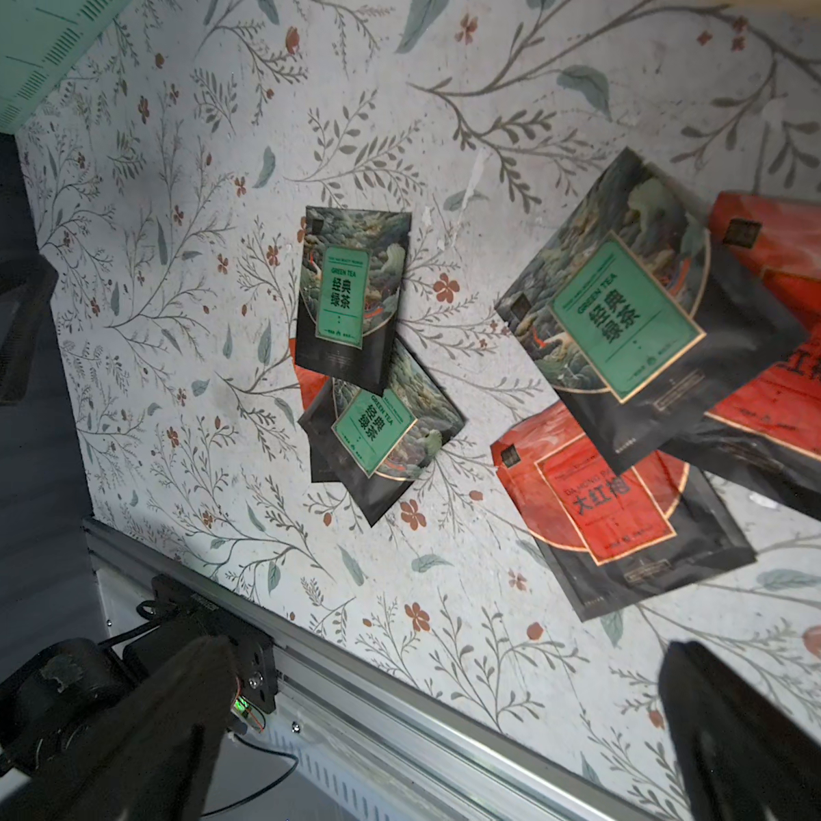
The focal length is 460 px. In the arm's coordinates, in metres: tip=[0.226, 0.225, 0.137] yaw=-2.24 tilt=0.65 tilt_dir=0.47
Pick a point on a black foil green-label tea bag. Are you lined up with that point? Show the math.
Black foil green-label tea bag: at (354, 243)
Going straight down, the gripper lands at: (619, 479)
Error right in the image ≈ -0.150 m
Error up in the image ≈ 0.096 m
Image right, in the arm's axes = (cos(yaw), sin(yaw)) = (cos(-2.24), sin(-2.24)) = (-0.620, -0.784)
Image up, in the arm's axes = (-sin(yaw), cos(yaw)) = (0.784, -0.620)
Move = error right × image right + error up × image up = -0.150 × (-0.620, -0.784) + 0.096 × (0.784, -0.620) = (0.168, 0.058) m
New position = tip + move = (0.226, 0.225) + (0.168, 0.058) = (0.394, 0.283) m
Length of the move = √(0.168² + 0.058²) = 0.178 m
Lined up (within 0.02 m)? 0.178 ≥ 0.02, so no
